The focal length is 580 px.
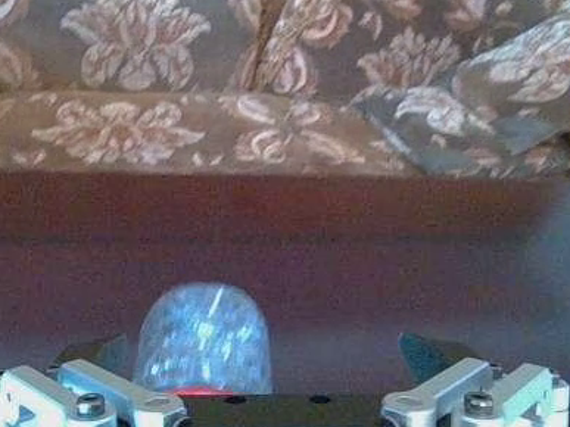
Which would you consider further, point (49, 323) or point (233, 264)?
point (233, 264)

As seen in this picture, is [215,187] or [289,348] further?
[215,187]

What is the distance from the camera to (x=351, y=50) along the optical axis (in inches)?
53.38

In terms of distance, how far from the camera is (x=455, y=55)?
1424 millimetres

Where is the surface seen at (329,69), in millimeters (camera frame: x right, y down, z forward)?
(100, -335, 1367)

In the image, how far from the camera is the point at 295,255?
398 mm

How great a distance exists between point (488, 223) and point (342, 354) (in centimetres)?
19.1

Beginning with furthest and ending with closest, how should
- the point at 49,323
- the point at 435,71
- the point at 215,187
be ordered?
1. the point at 435,71
2. the point at 215,187
3. the point at 49,323

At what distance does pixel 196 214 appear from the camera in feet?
1.346

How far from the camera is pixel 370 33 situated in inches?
53.33

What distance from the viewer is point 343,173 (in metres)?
1.169

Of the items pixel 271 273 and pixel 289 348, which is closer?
pixel 289 348

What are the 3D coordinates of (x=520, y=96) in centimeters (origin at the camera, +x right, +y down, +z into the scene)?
(47.5, -23.8, 121.7)

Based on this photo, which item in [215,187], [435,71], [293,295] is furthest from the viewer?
[435,71]

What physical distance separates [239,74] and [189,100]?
0.150m

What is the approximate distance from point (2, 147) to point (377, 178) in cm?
82.9

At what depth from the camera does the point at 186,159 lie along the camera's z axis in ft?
3.579

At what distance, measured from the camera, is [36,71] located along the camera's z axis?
1.200 metres

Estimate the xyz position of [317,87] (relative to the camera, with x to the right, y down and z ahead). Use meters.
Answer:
(0.074, -0.298, 1.384)

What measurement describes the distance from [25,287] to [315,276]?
18.2cm

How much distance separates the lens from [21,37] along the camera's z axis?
3.785 ft

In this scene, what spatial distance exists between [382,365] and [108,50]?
1.085 m

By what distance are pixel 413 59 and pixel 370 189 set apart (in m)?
1.015
